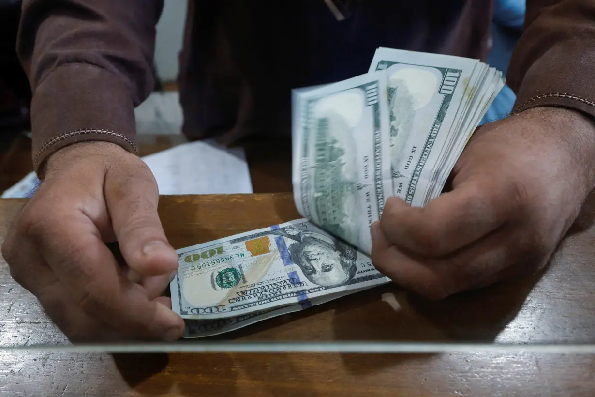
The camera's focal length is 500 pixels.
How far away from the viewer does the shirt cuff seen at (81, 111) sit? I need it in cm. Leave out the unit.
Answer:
36.9
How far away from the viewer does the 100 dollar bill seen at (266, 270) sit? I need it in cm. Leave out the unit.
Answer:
34.0
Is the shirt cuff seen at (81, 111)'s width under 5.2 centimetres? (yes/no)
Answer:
no
